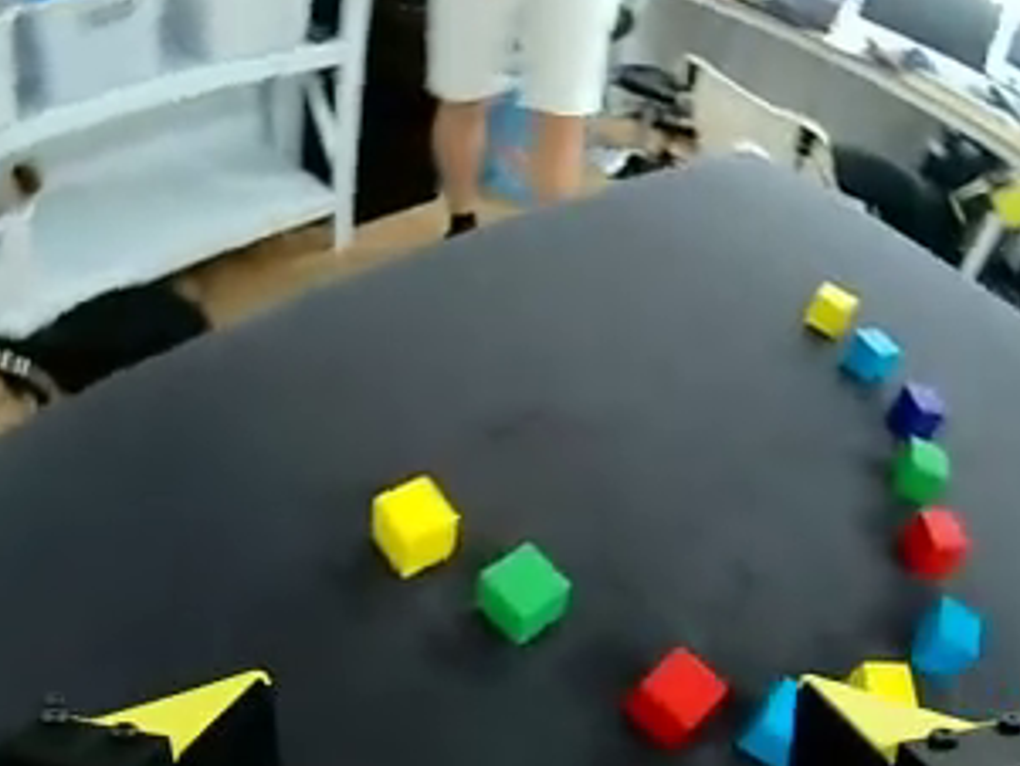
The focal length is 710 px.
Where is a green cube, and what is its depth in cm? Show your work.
Location: (523, 594)
Endpoints: (488, 619), (554, 571)
Size in pixels = sqrt((554 - 488)**2 + (619 - 571)**2) = 82 px
Real size ~ 3.8 cm
Depth = focal length * real size / size in pixels = 710 * 3.8 / 82 = 32.9 cm
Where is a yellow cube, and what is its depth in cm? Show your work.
Location: (411, 520)
Endpoints: (400, 489), (433, 564)
Size in pixels = sqrt((433 - 400)**2 + (564 - 489)**2) = 82 px
Real size ~ 4.0 cm
Depth = focal length * real size / size in pixels = 710 * 4.0 / 82 = 34.6 cm
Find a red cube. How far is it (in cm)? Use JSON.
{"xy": [682, 689], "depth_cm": 29.5}
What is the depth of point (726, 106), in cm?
162.1
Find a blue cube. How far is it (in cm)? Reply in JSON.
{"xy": [947, 649], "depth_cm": 33.4}
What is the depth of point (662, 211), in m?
0.693
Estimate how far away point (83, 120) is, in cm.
108.3
